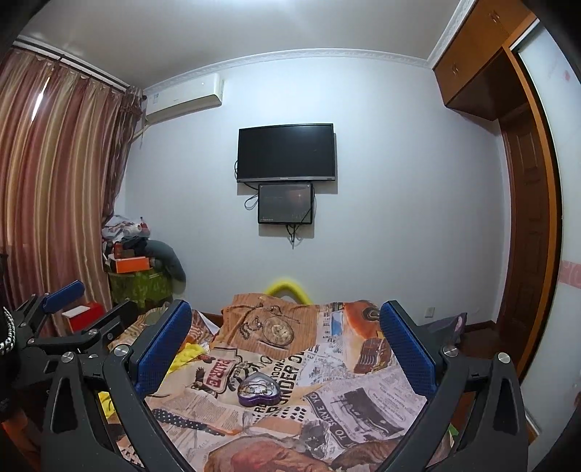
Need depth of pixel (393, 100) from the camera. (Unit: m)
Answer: 1.416 meters
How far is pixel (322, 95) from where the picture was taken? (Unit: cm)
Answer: 151.4 centimeters
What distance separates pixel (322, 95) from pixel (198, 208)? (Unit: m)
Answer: 1.386 meters
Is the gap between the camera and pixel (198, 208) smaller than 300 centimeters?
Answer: yes
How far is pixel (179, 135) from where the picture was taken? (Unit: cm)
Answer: 175.4 centimeters
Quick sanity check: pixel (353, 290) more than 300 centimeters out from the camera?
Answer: no
